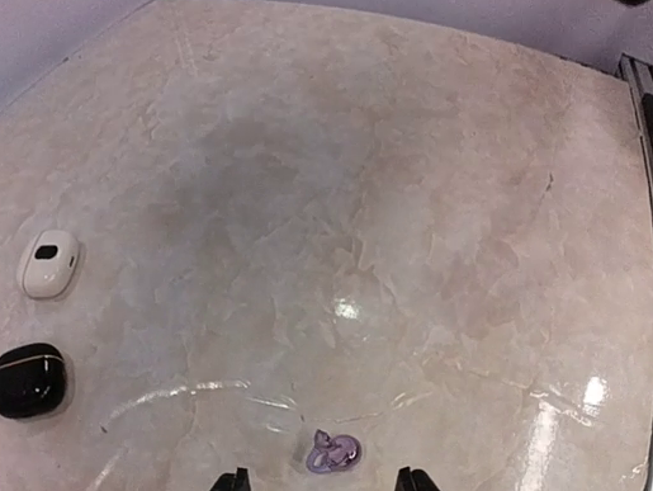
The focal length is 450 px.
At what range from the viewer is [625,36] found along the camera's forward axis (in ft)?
1.518

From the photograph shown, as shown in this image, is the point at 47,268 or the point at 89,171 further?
the point at 89,171

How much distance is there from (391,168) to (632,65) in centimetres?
42.3

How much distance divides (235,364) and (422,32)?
441mm

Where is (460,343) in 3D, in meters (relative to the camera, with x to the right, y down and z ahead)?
(0.078, 0.056, 0.246)

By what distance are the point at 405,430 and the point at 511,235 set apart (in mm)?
156

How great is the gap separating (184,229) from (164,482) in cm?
17.3

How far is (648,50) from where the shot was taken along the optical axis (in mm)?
461

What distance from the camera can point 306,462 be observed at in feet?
0.680

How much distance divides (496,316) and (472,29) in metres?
0.473

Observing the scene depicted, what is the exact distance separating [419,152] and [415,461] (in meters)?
0.233

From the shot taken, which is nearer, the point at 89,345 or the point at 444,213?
the point at 89,345

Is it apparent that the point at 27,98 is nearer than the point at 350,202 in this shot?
No

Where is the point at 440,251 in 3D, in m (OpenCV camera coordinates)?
(0.074, 0.004, 0.287)

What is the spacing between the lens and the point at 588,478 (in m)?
0.190

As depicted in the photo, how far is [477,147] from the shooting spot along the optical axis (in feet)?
1.156

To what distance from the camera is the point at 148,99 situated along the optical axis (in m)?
0.420

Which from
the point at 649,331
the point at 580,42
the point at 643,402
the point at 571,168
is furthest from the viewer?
the point at 580,42

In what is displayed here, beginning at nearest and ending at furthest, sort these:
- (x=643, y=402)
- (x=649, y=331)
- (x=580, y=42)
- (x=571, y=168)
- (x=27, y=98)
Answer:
1. (x=643, y=402)
2. (x=649, y=331)
3. (x=571, y=168)
4. (x=27, y=98)
5. (x=580, y=42)

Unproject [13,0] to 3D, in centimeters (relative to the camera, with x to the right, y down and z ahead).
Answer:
(-40.6, -32.9, 42.6)

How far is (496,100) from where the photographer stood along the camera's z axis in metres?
0.397

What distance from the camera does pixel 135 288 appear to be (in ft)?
0.905

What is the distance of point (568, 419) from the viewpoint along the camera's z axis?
0.212m
